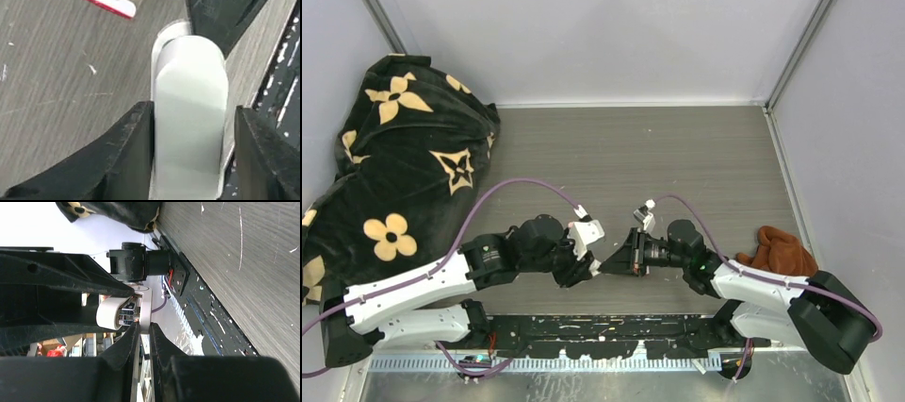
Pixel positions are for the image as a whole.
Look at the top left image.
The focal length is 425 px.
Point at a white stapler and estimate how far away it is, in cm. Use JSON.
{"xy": [190, 89], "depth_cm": 12.7}
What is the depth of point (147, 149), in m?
0.129
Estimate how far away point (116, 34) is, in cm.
29.8
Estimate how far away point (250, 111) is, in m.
0.134
